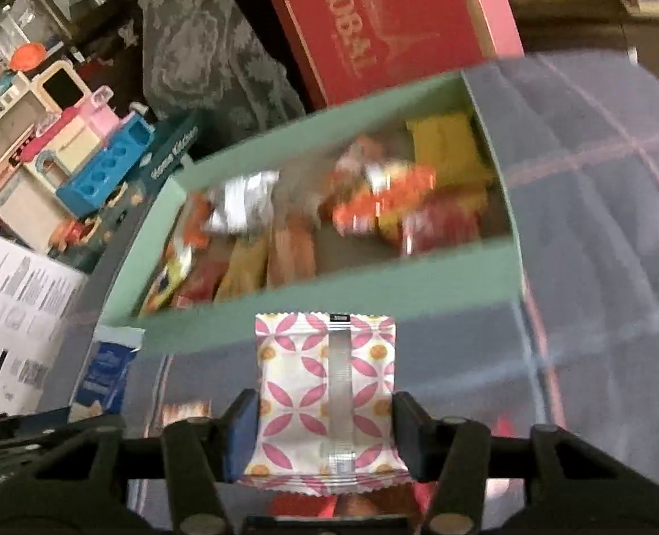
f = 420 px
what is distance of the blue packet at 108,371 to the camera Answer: Estimated at 0.225 m.
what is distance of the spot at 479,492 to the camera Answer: Estimated at 0.060 m.
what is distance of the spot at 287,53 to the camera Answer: Estimated at 0.845 m.
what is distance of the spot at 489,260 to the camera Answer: Estimated at 0.243 m.
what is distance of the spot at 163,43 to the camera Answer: Estimated at 1.054 m.
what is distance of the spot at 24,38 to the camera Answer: Estimated at 0.859 m.
